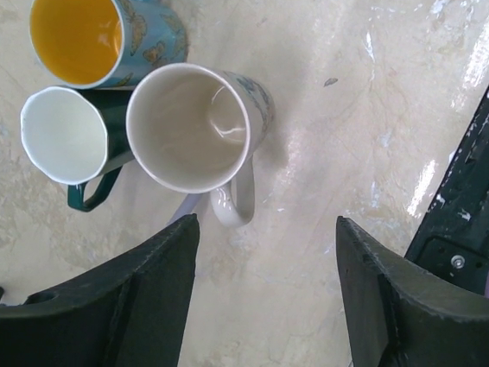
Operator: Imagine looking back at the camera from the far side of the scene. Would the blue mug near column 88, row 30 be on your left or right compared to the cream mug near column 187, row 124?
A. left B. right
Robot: B
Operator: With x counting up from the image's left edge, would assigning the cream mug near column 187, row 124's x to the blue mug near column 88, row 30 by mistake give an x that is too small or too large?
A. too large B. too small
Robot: A
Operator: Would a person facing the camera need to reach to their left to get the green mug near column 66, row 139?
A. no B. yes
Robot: A
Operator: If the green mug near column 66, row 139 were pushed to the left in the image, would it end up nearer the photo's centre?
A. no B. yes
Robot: A
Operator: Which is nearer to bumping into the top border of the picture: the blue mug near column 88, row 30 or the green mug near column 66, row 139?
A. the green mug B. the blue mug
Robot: B
